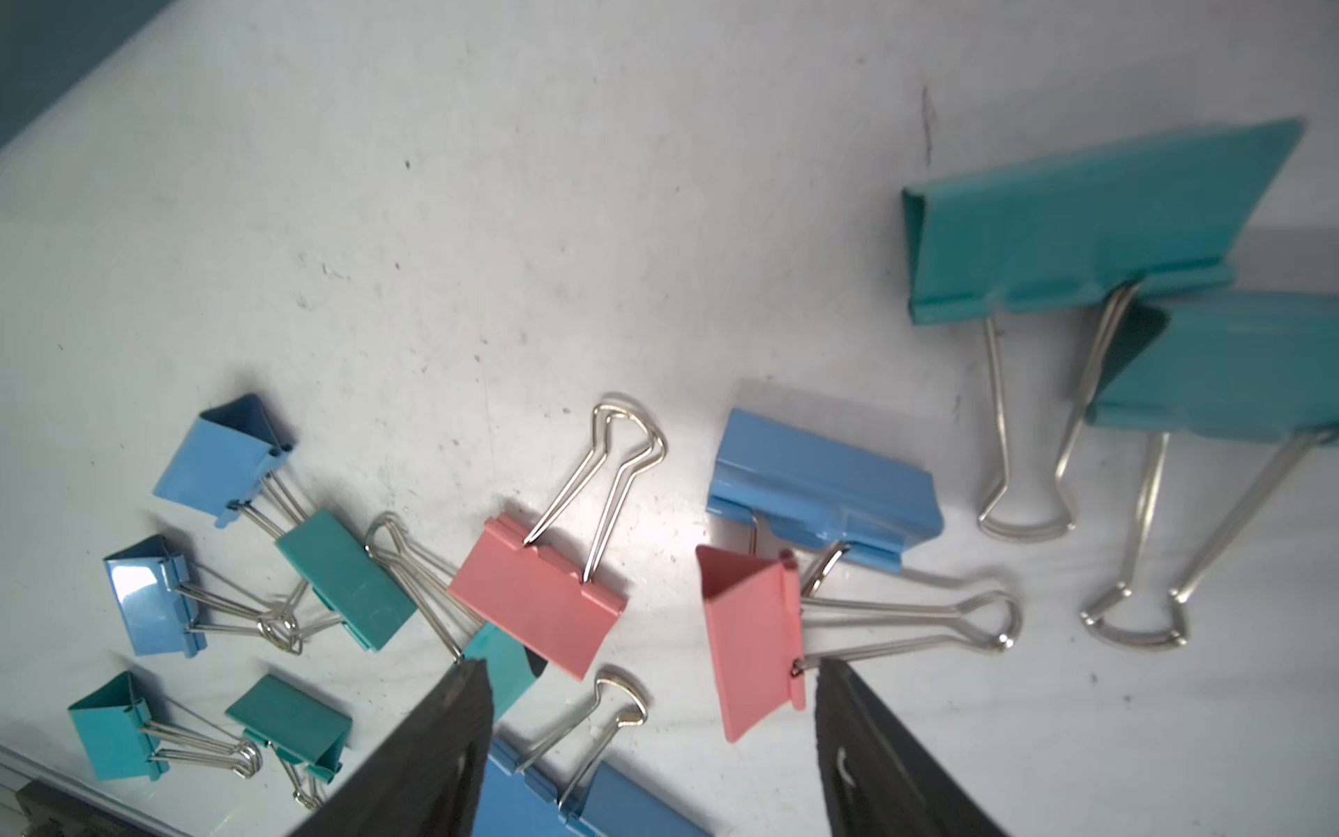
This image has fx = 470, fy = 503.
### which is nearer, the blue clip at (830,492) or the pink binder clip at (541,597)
blue clip

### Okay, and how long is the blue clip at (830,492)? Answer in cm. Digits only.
5.4

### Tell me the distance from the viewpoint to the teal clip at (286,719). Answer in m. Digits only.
0.211

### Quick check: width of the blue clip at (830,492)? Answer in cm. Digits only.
2.7

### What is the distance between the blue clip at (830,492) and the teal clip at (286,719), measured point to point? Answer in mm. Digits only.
255

